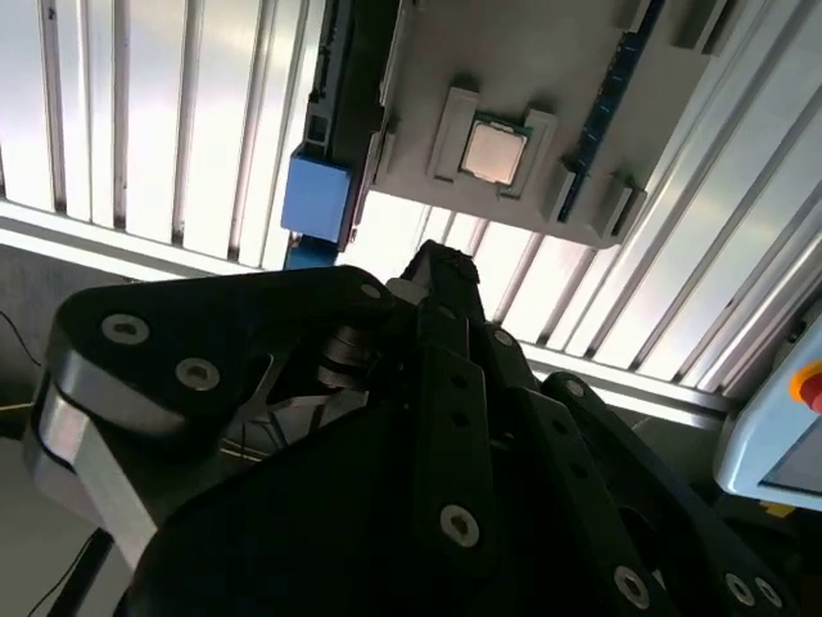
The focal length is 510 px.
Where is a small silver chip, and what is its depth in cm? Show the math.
Position in the image: (495, 148)
Edge pixels: (484, 180), (502, 125)
Apparent size = sqrt((502 - 484)**2 + (180 - 125)**2) = 58 px
Physical size ~ 3.3 cm
Distance from the camera = focal length * physical size / apparent size = 510 * 3.3 / 58 = 29.0 cm
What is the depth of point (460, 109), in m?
0.29
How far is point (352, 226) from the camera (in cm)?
18.1
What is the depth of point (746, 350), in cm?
39.4
